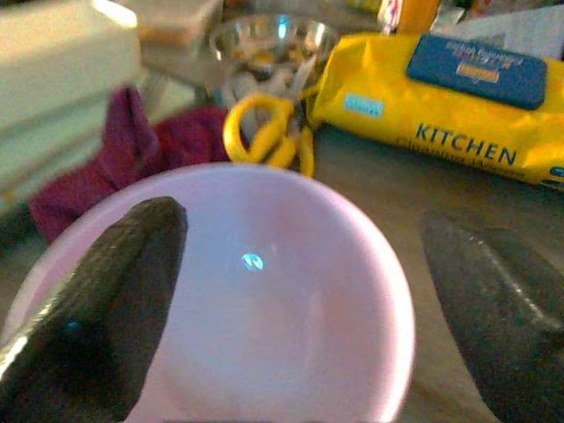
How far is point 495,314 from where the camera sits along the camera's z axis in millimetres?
65

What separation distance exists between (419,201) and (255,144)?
4.75 inches

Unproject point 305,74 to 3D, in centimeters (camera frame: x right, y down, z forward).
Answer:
(2.1, -11.9, 31.9)

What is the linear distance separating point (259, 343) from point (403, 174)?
0.538 feet

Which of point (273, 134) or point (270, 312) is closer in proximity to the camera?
point (270, 312)

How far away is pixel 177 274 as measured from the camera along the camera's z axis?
0.09 metres

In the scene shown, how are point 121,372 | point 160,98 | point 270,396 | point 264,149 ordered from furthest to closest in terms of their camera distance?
point 160,98 > point 264,149 > point 270,396 > point 121,372

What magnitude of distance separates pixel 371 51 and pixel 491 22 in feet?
0.57

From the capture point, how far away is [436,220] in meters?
0.09

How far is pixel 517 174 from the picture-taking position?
23.2 centimetres

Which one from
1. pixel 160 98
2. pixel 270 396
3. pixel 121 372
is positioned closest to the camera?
pixel 121 372

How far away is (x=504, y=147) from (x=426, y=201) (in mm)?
58

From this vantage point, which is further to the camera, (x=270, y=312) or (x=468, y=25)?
(x=468, y=25)

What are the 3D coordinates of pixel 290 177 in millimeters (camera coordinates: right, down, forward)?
(4, -15, 177)

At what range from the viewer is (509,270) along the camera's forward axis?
0.210ft

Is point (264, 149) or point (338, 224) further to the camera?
point (264, 149)

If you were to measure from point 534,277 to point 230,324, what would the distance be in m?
0.15

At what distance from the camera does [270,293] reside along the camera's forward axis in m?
0.20

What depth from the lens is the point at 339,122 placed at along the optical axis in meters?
0.27

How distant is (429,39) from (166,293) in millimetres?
285

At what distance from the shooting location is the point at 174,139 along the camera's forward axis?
248 millimetres

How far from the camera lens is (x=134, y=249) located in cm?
6.8

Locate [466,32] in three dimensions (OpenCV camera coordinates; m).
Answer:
(0.184, -0.174, 0.353)
